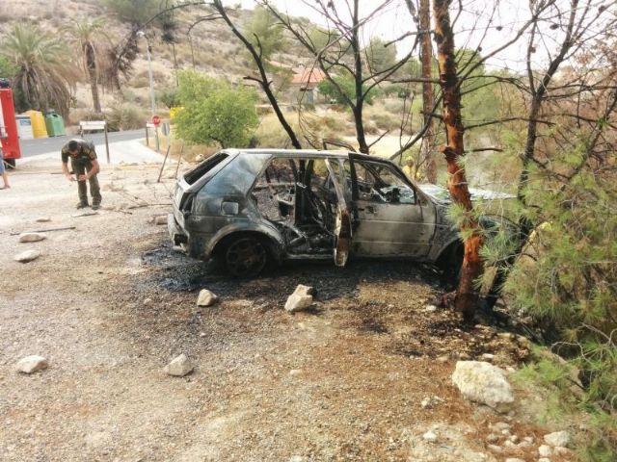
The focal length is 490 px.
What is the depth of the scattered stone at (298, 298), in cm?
469.1
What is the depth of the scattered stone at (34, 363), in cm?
355.7
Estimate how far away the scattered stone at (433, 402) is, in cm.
325.0
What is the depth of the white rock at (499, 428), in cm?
302.0
